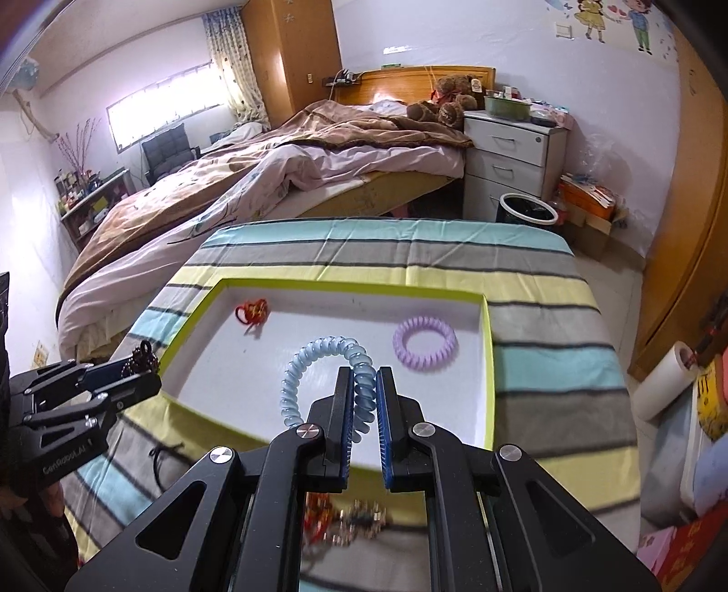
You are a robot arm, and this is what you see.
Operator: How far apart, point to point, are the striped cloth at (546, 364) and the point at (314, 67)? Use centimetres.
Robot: 260.4 cm
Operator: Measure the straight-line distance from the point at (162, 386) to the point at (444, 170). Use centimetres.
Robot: 116.7 cm
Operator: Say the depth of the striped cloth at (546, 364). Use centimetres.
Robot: 19.8 cm
